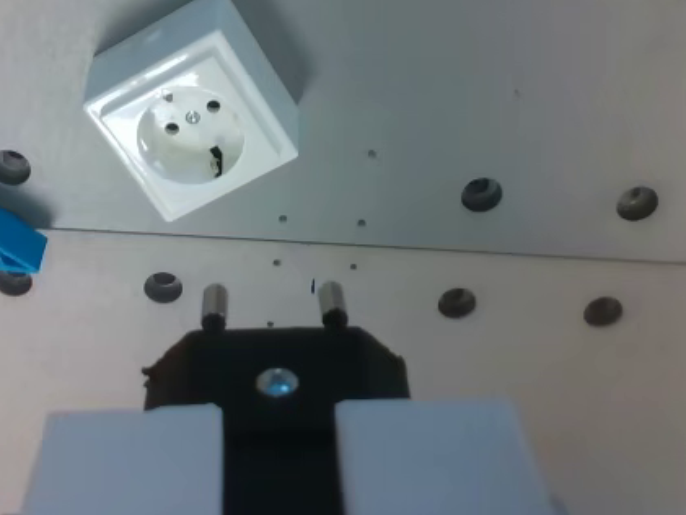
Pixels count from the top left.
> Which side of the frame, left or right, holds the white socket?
left
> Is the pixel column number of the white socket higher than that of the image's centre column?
no
